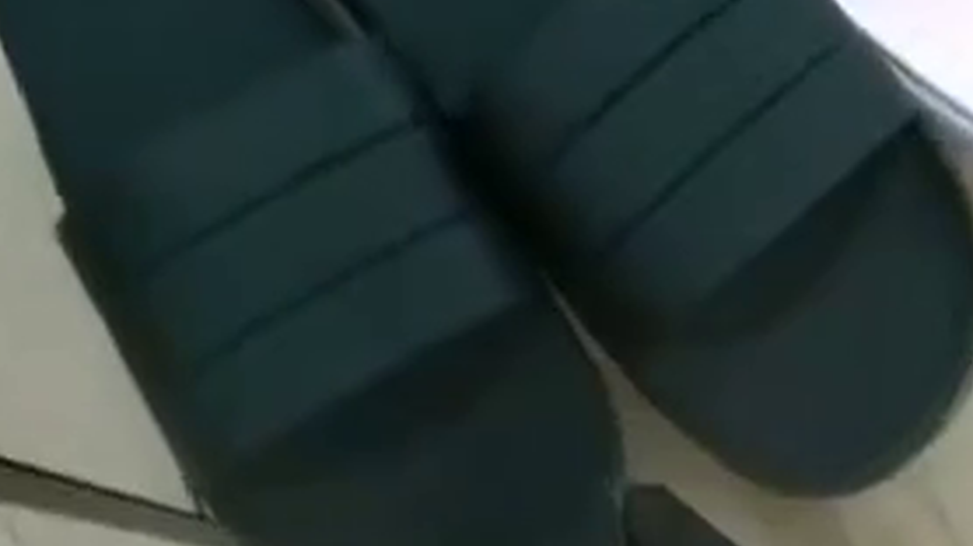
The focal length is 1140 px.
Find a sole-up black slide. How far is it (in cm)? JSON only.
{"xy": [358, 358], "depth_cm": 25.5}
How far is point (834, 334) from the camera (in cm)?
28.1
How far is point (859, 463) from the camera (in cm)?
27.1
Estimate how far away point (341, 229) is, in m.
0.25
